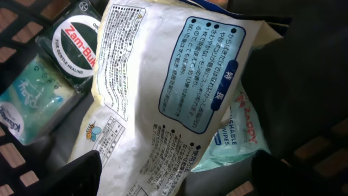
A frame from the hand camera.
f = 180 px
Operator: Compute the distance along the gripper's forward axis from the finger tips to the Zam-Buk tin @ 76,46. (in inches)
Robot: 3.7in
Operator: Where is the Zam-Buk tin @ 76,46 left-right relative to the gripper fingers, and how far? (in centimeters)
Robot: left: 9.0cm
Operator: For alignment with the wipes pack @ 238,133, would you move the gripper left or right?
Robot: right
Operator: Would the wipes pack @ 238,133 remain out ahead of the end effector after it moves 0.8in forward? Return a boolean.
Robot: true
